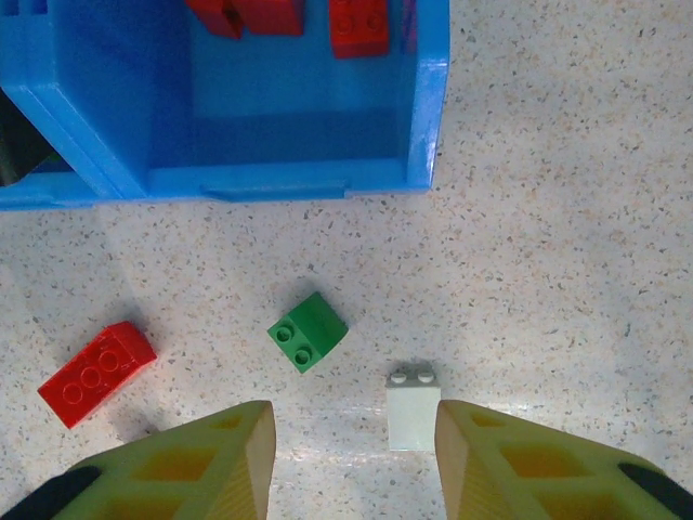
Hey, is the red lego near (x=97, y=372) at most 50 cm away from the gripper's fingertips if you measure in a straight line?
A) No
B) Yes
B
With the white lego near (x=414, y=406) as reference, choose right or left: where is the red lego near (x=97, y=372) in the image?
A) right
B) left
B
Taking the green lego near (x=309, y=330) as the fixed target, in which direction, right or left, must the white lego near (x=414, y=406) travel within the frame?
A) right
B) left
B
